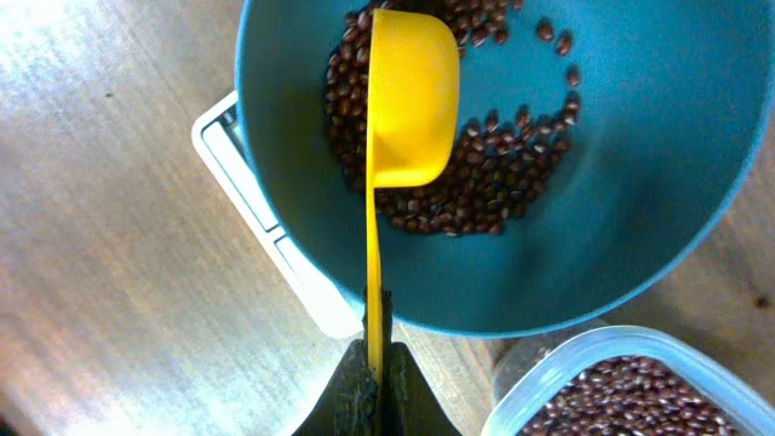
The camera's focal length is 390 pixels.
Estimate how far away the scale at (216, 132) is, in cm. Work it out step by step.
True size ≈ 15.2 cm
Opposite edges: (209, 110), (339, 338)
Size in the image = √((339 − 209)² + (338 − 110)²) = 262 px
Depth = focal length × true size ÷ size in the image = 390 × 15.2 ÷ 262 = 22.6 cm
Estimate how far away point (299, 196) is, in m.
0.155
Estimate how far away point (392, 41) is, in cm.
12.5
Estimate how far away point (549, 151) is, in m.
0.188
